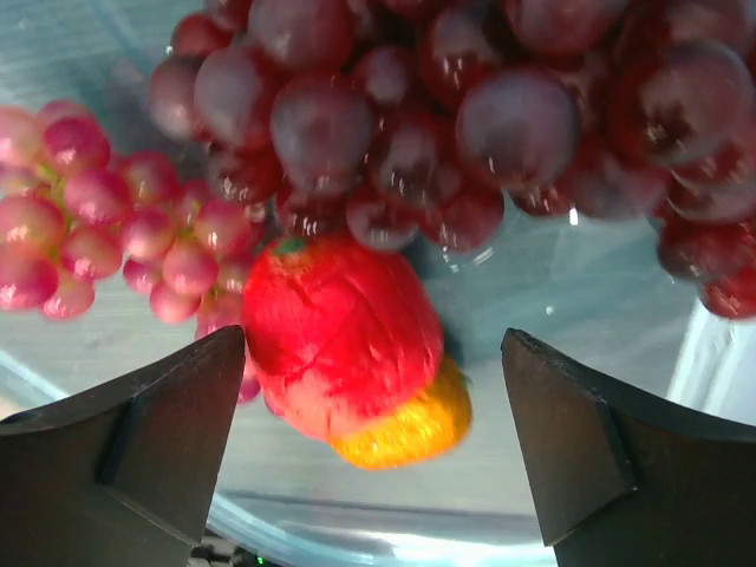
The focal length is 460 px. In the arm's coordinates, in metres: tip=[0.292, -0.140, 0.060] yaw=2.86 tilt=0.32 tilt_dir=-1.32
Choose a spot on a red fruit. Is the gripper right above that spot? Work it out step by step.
Red fruit: pixel (343, 325)
Spot straight below the gripper: (371, 338)
Error right in the image ~ -0.006 m
Error up in the image ~ 0.014 m
Image right, in the arm's axes = (cos(yaw), sin(yaw)) = (cos(2.86), sin(2.86)) = (-0.961, 0.278)
Image up, in the arm's axes = (-sin(yaw), cos(yaw)) = (-0.278, -0.961)
Move = error right * image right + error up * image up = -0.006 * (-0.961, 0.278) + 0.014 * (-0.278, -0.961) = (0.002, -0.015) m
New position = tip + move = (0.292, -0.140) + (0.002, -0.015) = (0.294, -0.155) m
Length of the move = sqrt(0.002**2 + (-0.015)**2) = 0.015 m
Lined up (within 0.02 m)? 0.015 < 0.02, so yes
